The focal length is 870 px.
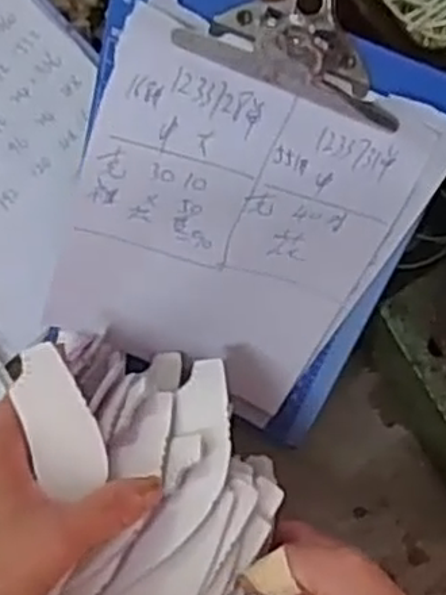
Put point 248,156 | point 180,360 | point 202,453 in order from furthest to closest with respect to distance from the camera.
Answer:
point 180,360
point 202,453
point 248,156

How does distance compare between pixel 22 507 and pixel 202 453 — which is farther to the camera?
pixel 202 453

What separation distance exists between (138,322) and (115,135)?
113 mm

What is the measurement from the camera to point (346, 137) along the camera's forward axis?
0.346 metres

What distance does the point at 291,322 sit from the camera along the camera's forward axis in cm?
41.2

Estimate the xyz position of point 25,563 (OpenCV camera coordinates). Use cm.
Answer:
(-7.5, 10.1, 32.9)

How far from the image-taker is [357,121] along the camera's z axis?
0.344 meters

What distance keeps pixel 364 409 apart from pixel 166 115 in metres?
0.207

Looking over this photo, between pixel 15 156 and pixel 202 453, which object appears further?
pixel 15 156

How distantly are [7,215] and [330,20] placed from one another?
220 mm

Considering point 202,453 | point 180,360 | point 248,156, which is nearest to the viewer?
point 248,156

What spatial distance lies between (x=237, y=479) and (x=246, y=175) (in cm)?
13.6

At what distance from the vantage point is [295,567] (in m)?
0.361

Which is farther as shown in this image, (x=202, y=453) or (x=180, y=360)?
(x=180, y=360)

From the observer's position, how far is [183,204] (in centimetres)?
36.7

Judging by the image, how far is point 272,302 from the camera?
40.8 centimetres

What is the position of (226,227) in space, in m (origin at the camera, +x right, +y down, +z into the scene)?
(0.002, -0.030, 0.374)

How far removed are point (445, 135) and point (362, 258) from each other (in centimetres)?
7.0

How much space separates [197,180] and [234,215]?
0.023m

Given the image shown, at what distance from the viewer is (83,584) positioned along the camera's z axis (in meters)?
0.364

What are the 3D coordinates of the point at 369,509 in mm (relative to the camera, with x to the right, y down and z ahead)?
(79, 114, 460)

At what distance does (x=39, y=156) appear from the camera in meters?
0.469

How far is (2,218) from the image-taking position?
0.471 metres
